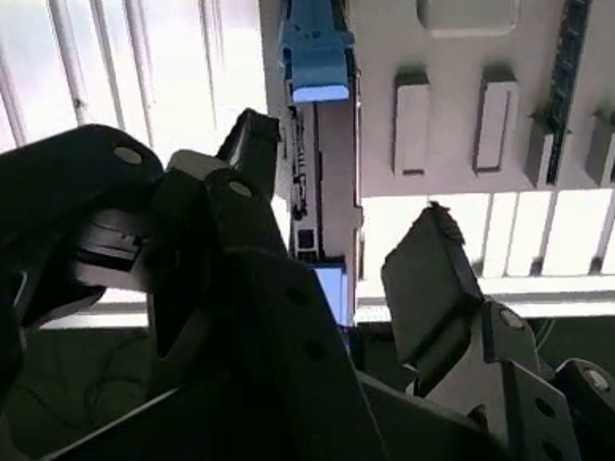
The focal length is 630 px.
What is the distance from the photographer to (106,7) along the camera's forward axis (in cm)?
33.0

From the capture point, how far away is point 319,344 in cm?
8.2

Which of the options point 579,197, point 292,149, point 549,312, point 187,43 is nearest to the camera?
point 292,149

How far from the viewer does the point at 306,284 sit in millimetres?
92

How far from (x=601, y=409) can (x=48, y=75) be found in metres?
0.333

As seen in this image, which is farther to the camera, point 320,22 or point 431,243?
point 320,22

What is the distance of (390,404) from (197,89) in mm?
296

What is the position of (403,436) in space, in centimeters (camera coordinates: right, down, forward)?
(1.3, 2.7, 8.3)

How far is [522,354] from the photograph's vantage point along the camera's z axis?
11.2 centimetres

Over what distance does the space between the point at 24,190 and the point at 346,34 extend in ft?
0.483

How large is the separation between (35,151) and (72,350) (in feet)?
5.234

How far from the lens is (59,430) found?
1705 mm

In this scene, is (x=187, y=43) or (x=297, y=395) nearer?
(x=297, y=395)

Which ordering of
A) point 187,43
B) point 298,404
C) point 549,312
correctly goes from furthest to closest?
1. point 549,312
2. point 187,43
3. point 298,404

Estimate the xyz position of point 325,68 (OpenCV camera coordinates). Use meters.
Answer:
(0.005, -0.047, 0.183)

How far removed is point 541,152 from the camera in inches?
13.51

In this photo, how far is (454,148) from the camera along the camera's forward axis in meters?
0.363

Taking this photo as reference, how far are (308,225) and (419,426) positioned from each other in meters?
0.136

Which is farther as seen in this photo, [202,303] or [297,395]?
[202,303]

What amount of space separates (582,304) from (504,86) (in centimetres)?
18.7

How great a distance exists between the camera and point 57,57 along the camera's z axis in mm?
344

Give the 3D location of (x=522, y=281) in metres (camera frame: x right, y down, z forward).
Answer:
(0.145, 0.034, 0.426)

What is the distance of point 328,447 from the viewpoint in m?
0.067
